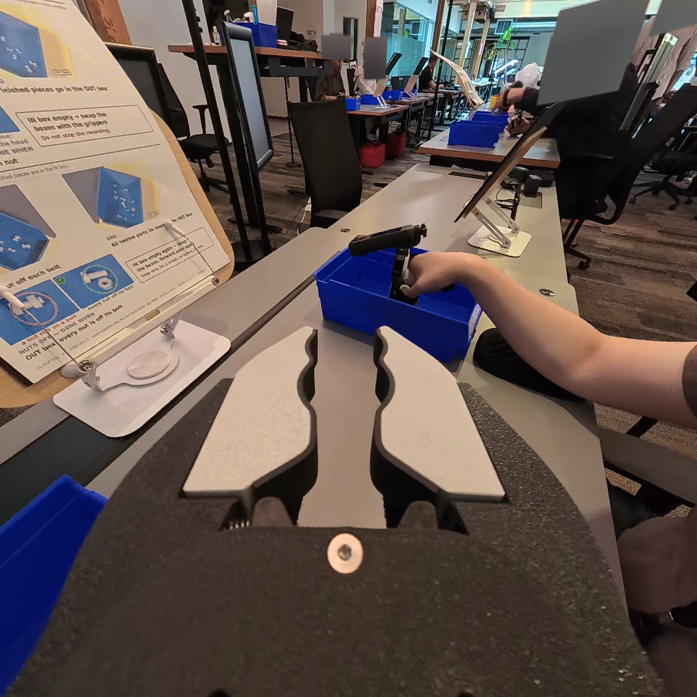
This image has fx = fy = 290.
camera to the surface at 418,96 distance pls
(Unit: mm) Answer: roughly 4810 millimetres
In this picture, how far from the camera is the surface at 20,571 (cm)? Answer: roughly 24.4 centimetres
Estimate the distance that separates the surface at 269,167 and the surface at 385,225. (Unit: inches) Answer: roughly 162.1 inches
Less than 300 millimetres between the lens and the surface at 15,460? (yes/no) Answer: no
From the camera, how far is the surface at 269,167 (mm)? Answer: roughly 4292 millimetres
